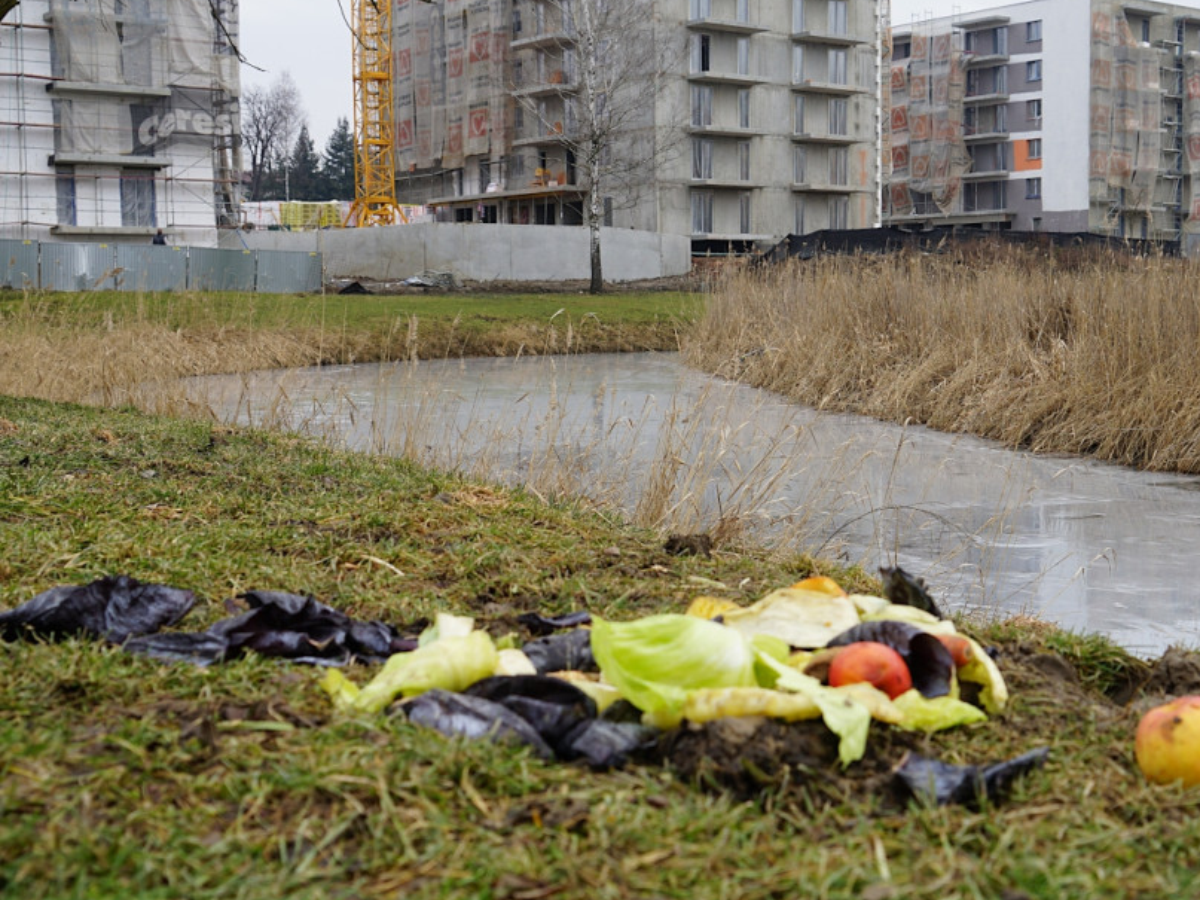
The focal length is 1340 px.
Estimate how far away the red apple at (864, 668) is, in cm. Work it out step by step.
Edge pixels: (829, 664), (911, 681)
Physical span ≈ 14.2 cm
Span in pixels = √((911 − 829)² + (681 − 664)²) = 84 px
Depth = focal length × physical span / span in pixels = 1340 × 14.2 / 84 = 226.5 cm
